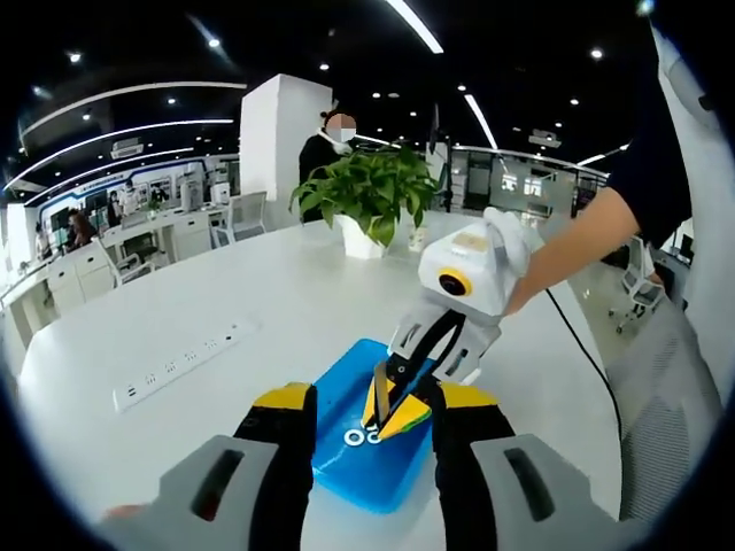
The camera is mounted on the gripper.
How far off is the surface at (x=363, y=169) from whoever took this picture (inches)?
Approx. 23 in

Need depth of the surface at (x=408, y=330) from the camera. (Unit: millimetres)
Approx. 210 mm

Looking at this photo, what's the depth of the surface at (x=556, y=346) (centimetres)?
Approx. 31 cm

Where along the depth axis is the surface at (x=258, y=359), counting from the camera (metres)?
Approx. 0.30 m

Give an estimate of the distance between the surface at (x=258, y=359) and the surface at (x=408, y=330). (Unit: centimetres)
Approx. 23 cm

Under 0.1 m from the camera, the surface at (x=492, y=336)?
No

